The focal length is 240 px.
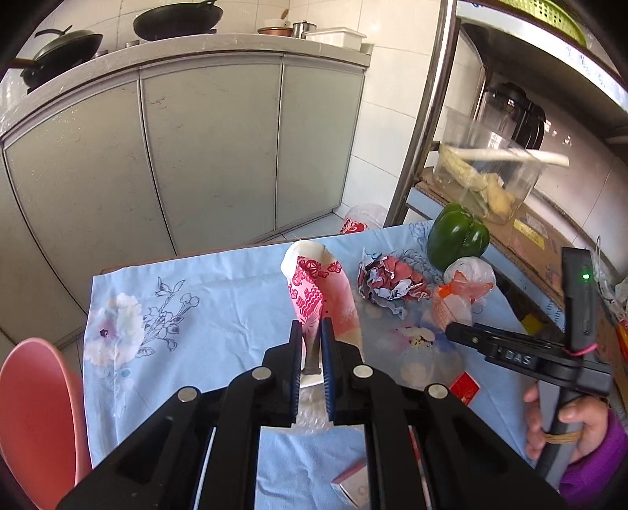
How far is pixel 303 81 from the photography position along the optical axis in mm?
588

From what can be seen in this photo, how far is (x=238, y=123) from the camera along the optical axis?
1.852 ft

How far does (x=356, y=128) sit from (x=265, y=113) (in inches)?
17.24

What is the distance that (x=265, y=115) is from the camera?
1.970ft

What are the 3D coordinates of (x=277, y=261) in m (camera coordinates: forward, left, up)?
(0.264, 0.038, 0.006)

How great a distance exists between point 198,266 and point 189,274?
0.044ft

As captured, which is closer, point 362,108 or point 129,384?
point 129,384

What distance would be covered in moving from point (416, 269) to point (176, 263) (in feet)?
0.937

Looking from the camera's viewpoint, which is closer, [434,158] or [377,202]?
[434,158]

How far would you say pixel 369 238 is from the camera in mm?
303

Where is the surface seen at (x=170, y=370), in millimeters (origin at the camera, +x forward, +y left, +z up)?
(168, 122, -90)

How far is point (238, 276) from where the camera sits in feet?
0.799

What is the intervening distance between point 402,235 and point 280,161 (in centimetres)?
58.7

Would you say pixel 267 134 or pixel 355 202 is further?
pixel 355 202

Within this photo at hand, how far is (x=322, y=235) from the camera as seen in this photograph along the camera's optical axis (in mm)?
1066

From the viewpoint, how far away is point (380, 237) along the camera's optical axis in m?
0.306

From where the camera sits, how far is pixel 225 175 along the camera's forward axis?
650mm

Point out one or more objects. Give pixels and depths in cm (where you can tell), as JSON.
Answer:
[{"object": "tabletop", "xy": [220, 298], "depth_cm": 22.4}, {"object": "pink wrapper", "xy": [322, 290]}]
